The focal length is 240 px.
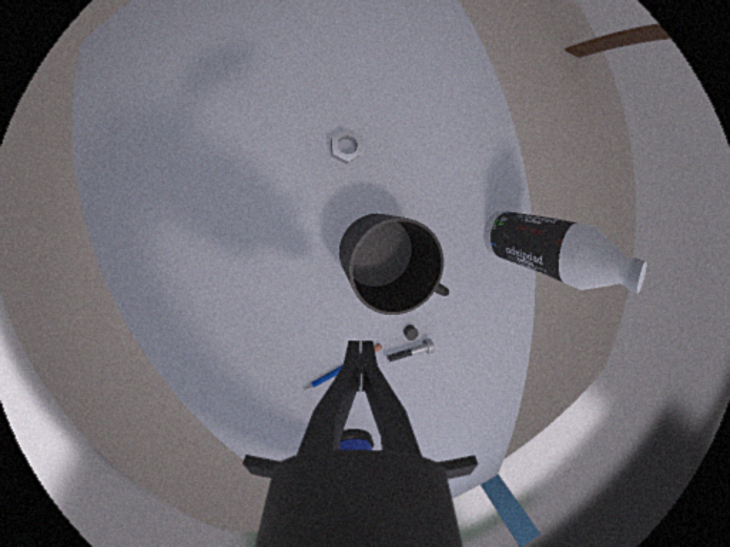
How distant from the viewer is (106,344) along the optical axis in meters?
0.96

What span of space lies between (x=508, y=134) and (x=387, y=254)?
26.4 centimetres

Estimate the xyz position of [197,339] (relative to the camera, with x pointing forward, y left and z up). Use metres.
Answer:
(0.261, 0.226, -0.090)

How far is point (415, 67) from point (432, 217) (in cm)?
20.2

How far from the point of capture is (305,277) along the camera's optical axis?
0.27m

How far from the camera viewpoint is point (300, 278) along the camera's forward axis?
0.27 m

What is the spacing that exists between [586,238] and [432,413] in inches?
15.71

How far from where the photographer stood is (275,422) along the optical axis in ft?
1.07

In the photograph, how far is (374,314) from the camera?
0.999 feet

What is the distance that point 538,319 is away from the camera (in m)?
1.73

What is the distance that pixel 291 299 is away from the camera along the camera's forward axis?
0.28 meters

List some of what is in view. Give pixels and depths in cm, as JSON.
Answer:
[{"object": "bolt", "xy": [411, 351], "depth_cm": 31.8}, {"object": "pen", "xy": [332, 372], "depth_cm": 31.0}, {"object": "bottle", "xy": [562, 251], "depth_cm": 18.2}, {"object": "nut", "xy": [348, 137], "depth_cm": 22.7}, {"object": "mug", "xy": [392, 262], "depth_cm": 28.5}]

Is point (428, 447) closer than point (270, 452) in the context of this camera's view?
No

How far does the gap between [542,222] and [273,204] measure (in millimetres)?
301

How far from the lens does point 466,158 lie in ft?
0.89

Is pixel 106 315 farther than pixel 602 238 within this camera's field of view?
Yes

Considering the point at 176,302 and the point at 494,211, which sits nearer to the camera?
the point at 176,302

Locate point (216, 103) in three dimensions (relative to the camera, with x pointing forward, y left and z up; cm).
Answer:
(18.7, 17.0, 19.4)
